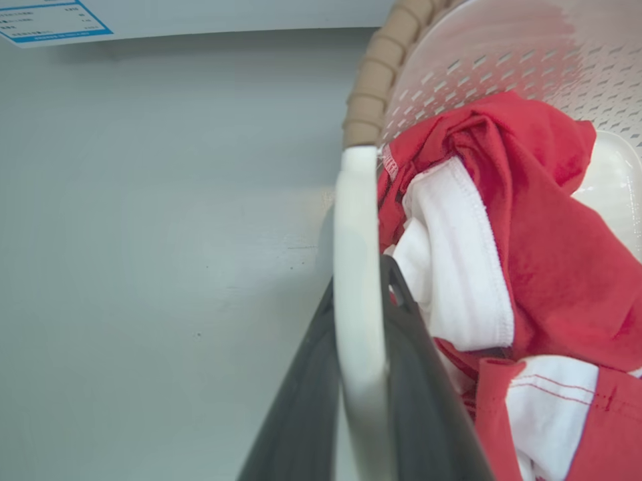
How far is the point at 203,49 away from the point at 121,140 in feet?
0.28

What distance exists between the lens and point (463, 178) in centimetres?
13.1

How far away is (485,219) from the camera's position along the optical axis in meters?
0.12

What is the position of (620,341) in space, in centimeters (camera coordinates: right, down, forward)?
(12.3, 4.1, 11.5)

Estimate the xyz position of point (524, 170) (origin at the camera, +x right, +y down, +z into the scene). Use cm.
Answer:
(8.3, -2.9, 12.4)

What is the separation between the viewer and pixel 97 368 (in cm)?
22.5

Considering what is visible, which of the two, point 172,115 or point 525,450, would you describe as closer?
point 525,450

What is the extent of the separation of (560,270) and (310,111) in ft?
0.62

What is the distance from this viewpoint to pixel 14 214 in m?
0.23

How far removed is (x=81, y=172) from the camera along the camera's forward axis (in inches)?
9.23

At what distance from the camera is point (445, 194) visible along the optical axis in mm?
132

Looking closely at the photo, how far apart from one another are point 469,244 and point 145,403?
230 mm

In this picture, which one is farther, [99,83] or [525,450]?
[99,83]

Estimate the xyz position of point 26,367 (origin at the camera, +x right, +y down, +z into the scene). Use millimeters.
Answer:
(-193, 84, 224)

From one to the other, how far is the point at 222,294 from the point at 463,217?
0.552 ft

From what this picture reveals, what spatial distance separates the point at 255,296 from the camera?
226 millimetres

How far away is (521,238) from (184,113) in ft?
0.75

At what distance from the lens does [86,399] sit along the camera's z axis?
223 millimetres

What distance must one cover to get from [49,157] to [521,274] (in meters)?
0.29

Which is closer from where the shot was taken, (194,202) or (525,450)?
(525,450)

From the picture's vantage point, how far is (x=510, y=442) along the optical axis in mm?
112
